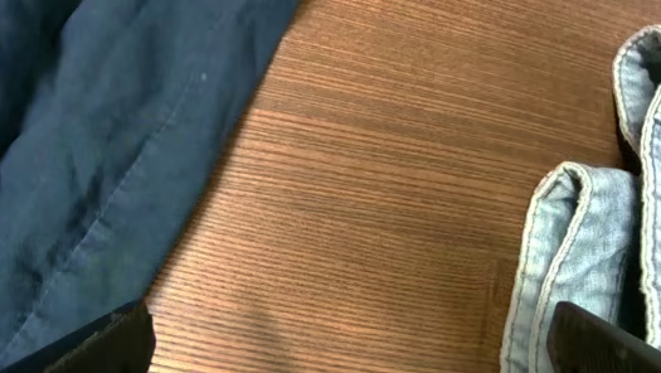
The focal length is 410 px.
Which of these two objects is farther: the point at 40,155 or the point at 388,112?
the point at 388,112

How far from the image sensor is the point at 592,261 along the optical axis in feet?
0.517

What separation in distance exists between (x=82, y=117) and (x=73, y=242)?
4.4 centimetres

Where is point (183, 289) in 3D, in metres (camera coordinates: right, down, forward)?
(-0.054, 0.038, 0.156)

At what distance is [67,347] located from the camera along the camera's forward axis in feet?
0.242

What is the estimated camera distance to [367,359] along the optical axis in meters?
0.161

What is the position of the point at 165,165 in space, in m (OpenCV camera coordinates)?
(-0.061, -0.008, 0.155)

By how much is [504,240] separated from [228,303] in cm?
11.9

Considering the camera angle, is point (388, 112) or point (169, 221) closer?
point (169, 221)

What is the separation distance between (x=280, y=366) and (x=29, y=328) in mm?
84

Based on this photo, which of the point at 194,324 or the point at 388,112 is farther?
the point at 388,112

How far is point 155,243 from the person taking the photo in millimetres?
152

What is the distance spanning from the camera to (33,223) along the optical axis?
0.143m

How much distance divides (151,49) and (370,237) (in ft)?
0.373

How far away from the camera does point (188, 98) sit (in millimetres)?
159

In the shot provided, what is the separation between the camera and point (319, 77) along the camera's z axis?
17.7 centimetres

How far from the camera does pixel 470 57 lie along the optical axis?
18.9cm

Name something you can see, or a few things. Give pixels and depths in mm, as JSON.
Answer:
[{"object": "blue garment", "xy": [78, 139], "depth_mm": 150}]
